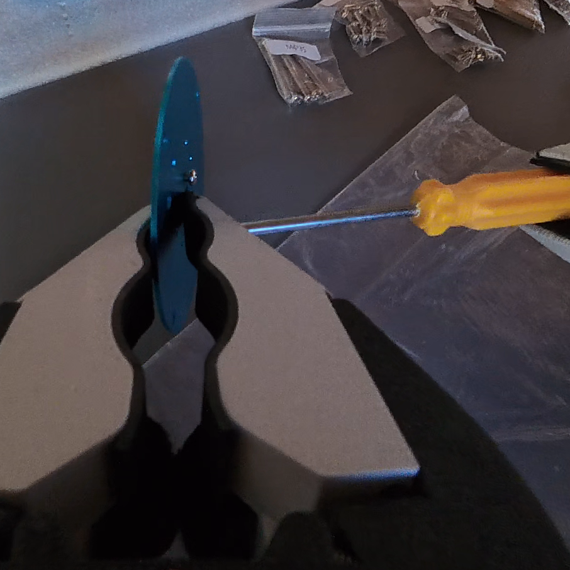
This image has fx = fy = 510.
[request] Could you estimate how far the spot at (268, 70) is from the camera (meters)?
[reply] 0.248 meters.
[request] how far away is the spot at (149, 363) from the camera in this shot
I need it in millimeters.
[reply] Its depth is about 171 millimeters.
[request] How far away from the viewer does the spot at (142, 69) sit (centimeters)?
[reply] Estimated at 22.4 centimeters.
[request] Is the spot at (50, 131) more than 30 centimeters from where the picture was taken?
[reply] no
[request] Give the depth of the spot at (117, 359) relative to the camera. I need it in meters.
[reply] The spot at (117, 359) sits about 0.079 meters away.
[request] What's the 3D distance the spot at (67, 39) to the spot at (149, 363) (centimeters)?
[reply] Around 15.6 centimeters.
